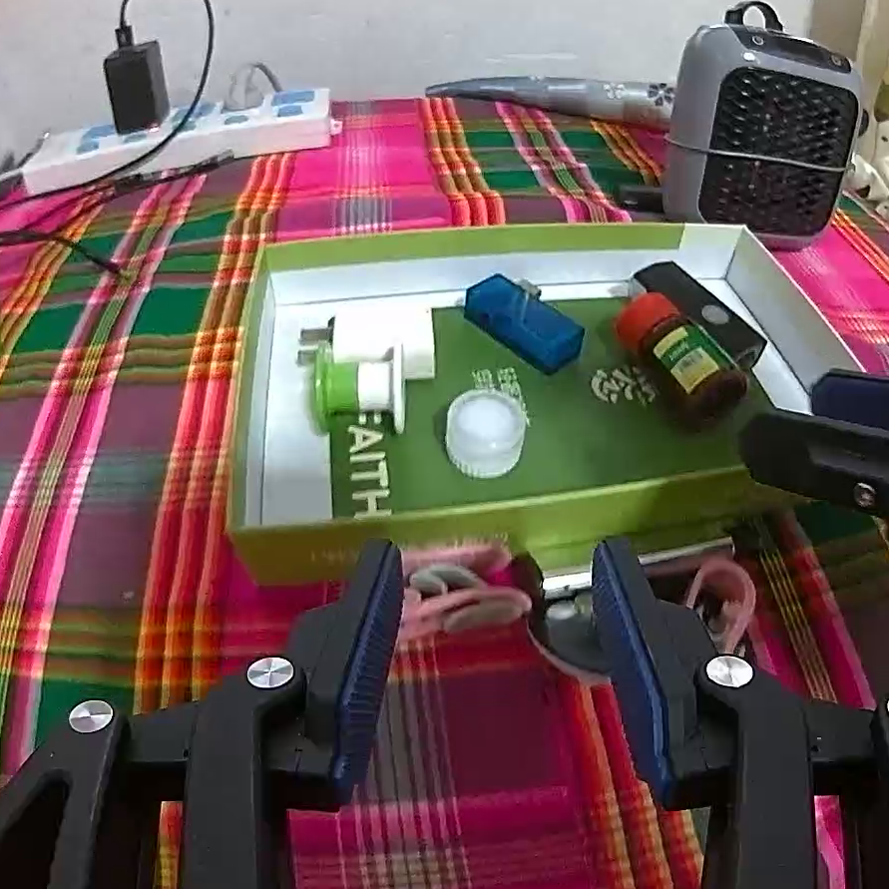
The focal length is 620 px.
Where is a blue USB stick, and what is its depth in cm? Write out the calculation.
Position in the image: (502, 309)
Edge pixels: (471, 287), (575, 358)
Apparent span = √((575 - 471)² + (358 - 287)²) = 126 px
True span ≈ 5.4 cm
Depth = focal length × true span / apparent span = 620 × 5.4 / 126 = 26.6 cm
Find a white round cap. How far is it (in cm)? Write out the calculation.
Position in the image: (485, 431)
Edge pixels: (486, 390), (486, 478)
Apparent span = 478 - 390 = 88 px
True span ≈ 3.1 cm
Depth = focal length × true span / apparent span = 620 × 3.1 / 88 = 21.8 cm
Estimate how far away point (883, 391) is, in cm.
14.3
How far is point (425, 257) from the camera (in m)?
0.27
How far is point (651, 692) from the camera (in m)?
0.07
